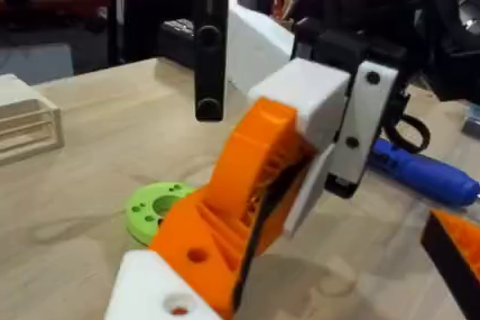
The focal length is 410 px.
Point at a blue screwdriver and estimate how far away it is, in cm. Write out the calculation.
Location: (432, 177)
Edge pixels: (425, 196), (440, 162)
Apparent span = √((440 − 425)² + (196 − 162)²) = 37 px
Physical span ≈ 4.7 cm
Depth = focal length × physical span ÷ apparent span = 410 × 4.7 ÷ 37 = 52.1 cm
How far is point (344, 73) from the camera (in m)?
0.207
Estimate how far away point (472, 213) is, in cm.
53.1
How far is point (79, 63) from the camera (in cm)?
283.8
